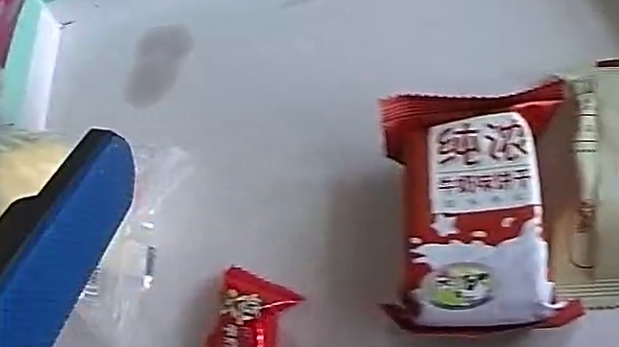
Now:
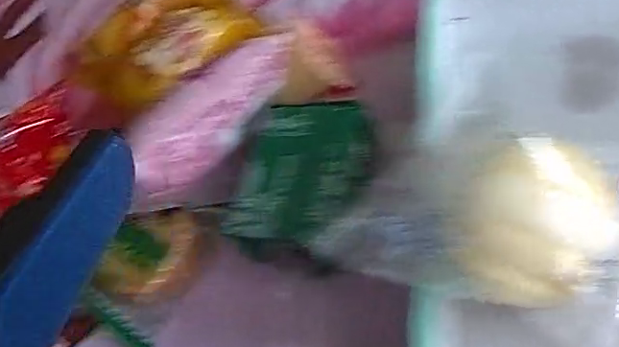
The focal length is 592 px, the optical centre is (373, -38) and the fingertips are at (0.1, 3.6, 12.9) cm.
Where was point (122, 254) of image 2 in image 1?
out of view
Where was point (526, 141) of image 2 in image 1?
[27, 142]
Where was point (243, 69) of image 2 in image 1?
out of view
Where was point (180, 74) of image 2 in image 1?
out of view
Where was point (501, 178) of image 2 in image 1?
out of view
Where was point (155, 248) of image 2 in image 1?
out of view
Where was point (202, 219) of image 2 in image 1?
out of view
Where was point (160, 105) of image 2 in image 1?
out of view
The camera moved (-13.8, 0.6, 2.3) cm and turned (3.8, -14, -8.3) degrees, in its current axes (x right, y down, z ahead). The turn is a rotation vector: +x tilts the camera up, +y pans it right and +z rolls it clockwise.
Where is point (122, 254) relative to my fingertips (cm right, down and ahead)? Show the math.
Match in image 1: out of view, so can't triangulate
Depth by eye: about 21.0 cm
Right of the camera: about -10.5 cm
Down from the camera: about 12.2 cm
Offset = (right, down, depth) - fingertips = (-10.5, 12.2, 21.0) - (0.1, 3.6, 12.9) = (-10.6, 8.6, 8.1) cm
Between the fingers? no
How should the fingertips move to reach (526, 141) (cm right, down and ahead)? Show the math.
Match in image 1: (27, 142)
Lens distortion: too large to triangulate
Depth by eye: about 17.1 cm
Right of the camera: about 4.7 cm
Down from the camera: about 5.5 cm
Offset = (right, down, depth) - fingertips = (4.7, 5.5, 17.1) - (0.1, 3.6, 12.9) = (4.6, 1.9, 4.2) cm
Between the fingers? no
